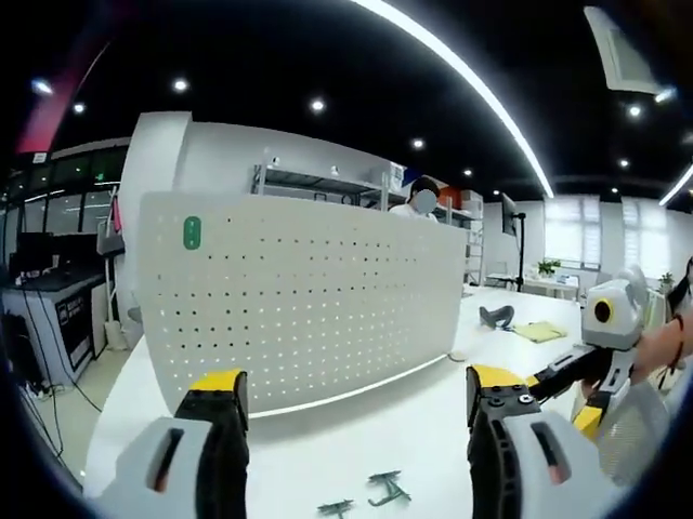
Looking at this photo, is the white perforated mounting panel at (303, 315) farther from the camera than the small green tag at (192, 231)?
yes
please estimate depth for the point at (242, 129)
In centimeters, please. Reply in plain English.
From the lens, the point at (242, 129) is about 229.3 centimeters away.
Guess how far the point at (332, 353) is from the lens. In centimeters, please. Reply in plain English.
The point at (332, 353) has a depth from the camera of 38.8 centimeters.
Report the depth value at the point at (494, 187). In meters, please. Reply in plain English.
The distance between the lens and the point at (494, 187) is 4.657 meters.
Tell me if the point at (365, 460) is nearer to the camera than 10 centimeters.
no
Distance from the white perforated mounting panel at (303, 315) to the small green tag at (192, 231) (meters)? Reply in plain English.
Between the small green tag at (192, 231) and the white perforated mounting panel at (303, 315), the distance is 0.212 meters.
